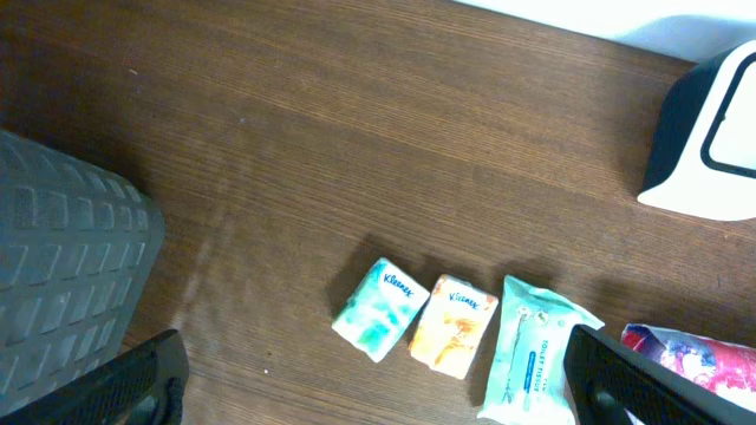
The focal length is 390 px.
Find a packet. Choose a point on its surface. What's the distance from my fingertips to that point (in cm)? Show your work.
Where the fingertips would meet: pixel (376, 349), depth ≈ 9.5 cm
Packet: pixel (461, 308), depth ≈ 32.8 cm
Ahead = object depth - fingertip depth = 32.8 - 9.5 = 23.3 cm
Right of the fingertips ≈ 7.0 cm
Down from the fingertips ≈ 4.8 cm
Total distance = sqrt(ahead^2 + right^2 + down^2) = sqrt(23.3^2 + 7.0^2 + 4.8^2) = 24.8 cm
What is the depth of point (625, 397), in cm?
7.3
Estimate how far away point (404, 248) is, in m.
0.36
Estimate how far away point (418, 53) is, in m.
0.37
